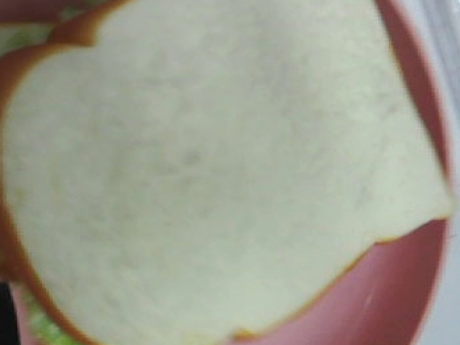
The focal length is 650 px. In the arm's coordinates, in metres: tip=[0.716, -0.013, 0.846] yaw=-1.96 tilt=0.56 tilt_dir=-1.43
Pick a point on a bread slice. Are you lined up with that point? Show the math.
Bread slice: at (211, 140)
Where the gripper would land: (149, 257)
Gap right in the image ≈ 0.017 m
Gap up in the image ≈ 0.030 m
Image right, in the arm's axes = (cos(yaw), sin(yaw)) = (cos(-1.96), sin(-1.96)) = (-0.379, -0.925)
Image up, in the arm's axes = (-sin(yaw), cos(yaw)) = (0.925, -0.379)
Move = gap right × image right + gap up × image up = 0.017 × (-0.379, -0.925) + 0.030 × (0.925, -0.379) = (0.021, -0.027) m
New position = tip + move = (0.716, -0.013) + (0.021, -0.027) = (0.737, -0.040) m
Length of the move = √(0.021² + (-0.027)²) = 0.034 m
Lined up (within 0.02 m)? 0.034 ≥ 0.02, so no
